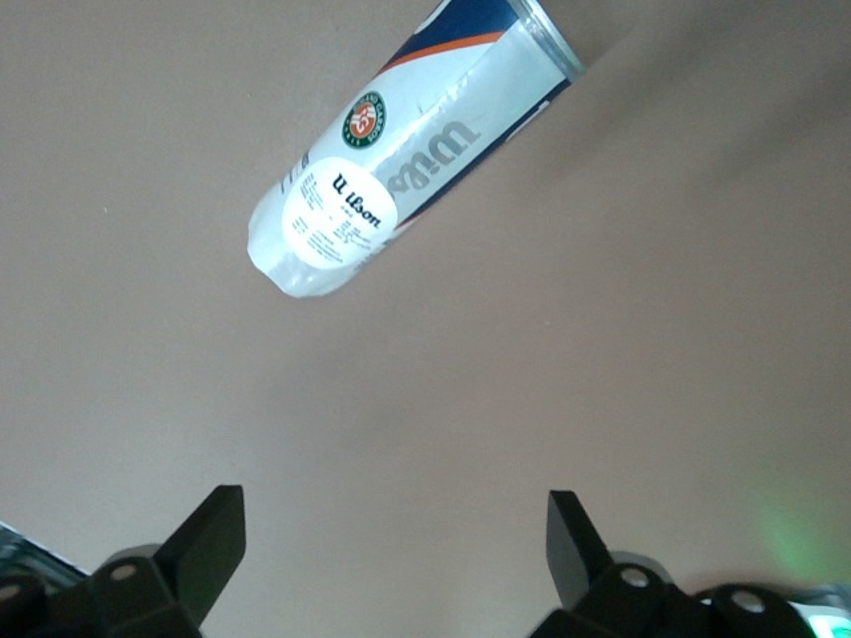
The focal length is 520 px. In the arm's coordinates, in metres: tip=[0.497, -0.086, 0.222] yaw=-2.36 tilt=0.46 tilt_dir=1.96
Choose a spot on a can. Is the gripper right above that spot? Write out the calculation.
Can: pixel (486, 63)
Spot straight below the gripper: (475, 253)
Gap right in the picture ≈ 0.010 m
Gap up in the picture ≈ 0.124 m
Picture right, in the arm's axes = (cos(yaw), sin(yaw)) = (cos(-2.36), sin(-2.36)) = (-0.710, -0.704)
Picture up, in the arm's axes = (-sin(yaw), cos(yaw)) = (0.704, -0.710)
Move = gap right × picture right + gap up × picture up = 0.010 × (-0.710, -0.704) + 0.124 × (0.704, -0.710) = (0.080, -0.095) m
New position = tip + move = (0.497, -0.086) + (0.080, -0.095) = (0.577, -0.181) m
Distance to move = √(0.080² + (-0.095)²) = 0.124 m
Lined up (within 0.02 m)? 0.124 ≥ 0.02, so no
